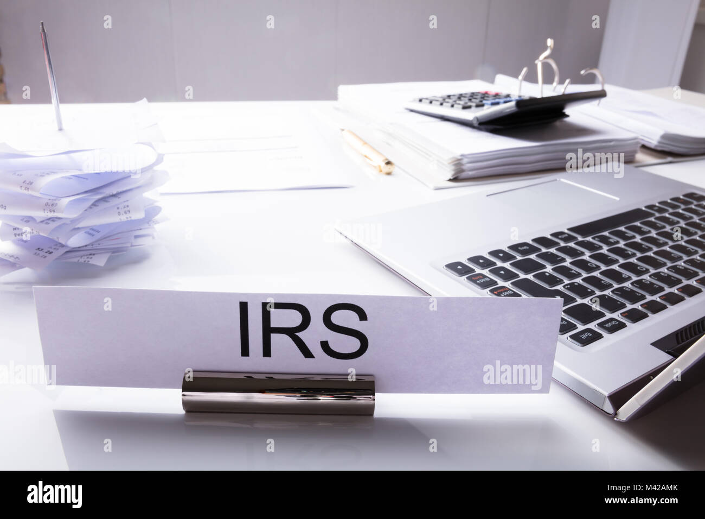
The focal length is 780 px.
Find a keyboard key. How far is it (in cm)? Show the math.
Location: (610, 222)
Endpoints: (569, 232), (652, 213)
Size in the image = sqrt((652 - 569)^2 + (232 - 213)^2) = 85 px
Actual size ≈ 5.3 cm
Depth = focal length * actual size / size in the image = 780 * 5.3 / 85 = 48.6 cm
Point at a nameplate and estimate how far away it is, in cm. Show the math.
Location: (298, 336)
Endpoints: (41, 333), (556, 343)
Size in the image = sqrt((556 - 41)^2 + (343 - 333)^2) = 515 px
Actual size ≈ 23.4 cm
Depth = focal length * actual size / size in the image = 780 * 23.4 / 515 = 35.4 cm
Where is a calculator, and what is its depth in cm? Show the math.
Location: (500, 108)
Endpoints: (404, 107), (606, 95)
Size in the image = sqrt((606 - 404)^2 + (107 - 95)^2) = 202 px
Actual size ≈ 16.8 cm
Depth = focal length * actual size / size in the image = 780 * 16.8 / 202 = 64.9 cm
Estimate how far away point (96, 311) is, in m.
0.351
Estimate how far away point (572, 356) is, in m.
0.357
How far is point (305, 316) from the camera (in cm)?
35.4
